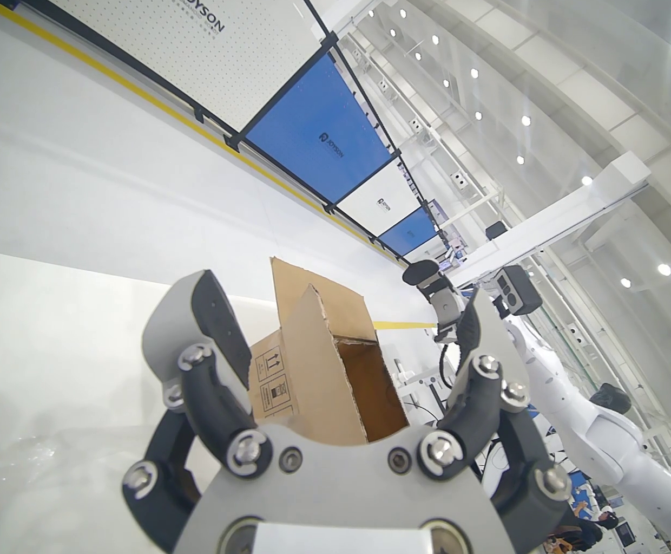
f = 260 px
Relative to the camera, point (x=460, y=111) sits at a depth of 7.495 m.
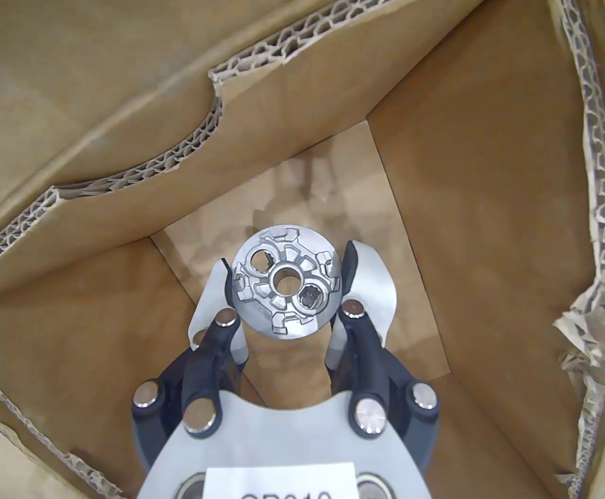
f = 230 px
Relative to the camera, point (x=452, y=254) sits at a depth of 0.149 m.
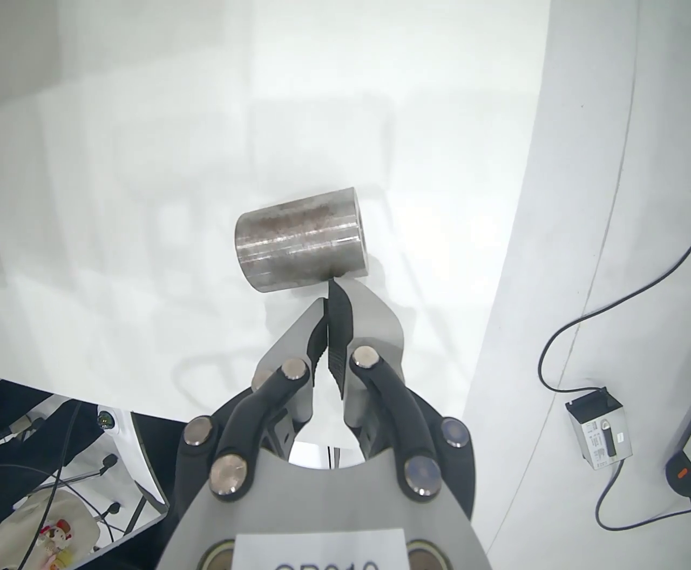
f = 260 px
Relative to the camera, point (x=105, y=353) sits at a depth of 0.185 m.
